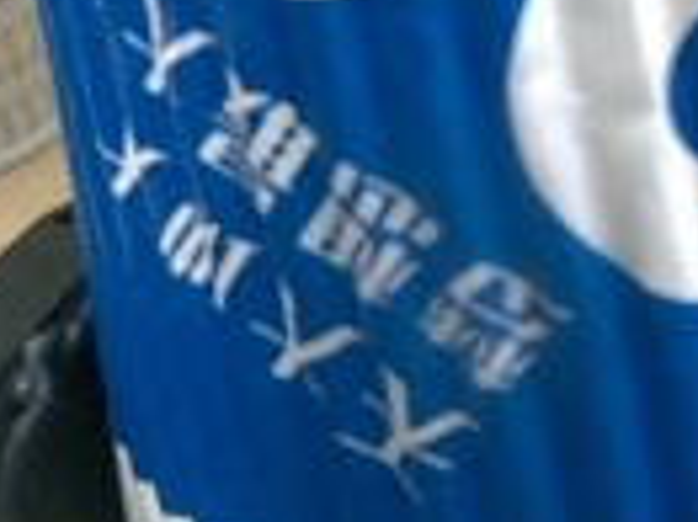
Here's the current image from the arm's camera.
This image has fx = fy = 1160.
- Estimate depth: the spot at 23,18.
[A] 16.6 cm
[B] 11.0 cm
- [A] 16.6 cm
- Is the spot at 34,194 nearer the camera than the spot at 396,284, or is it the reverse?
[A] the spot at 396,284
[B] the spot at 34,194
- [A] the spot at 396,284
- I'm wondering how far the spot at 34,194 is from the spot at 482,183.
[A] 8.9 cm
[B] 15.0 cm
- [B] 15.0 cm
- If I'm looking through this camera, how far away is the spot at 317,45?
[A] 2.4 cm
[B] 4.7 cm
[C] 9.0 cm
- [B] 4.7 cm
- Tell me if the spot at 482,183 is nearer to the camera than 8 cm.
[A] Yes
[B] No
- [A] Yes
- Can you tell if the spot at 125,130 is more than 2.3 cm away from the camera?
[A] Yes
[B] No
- [A] Yes
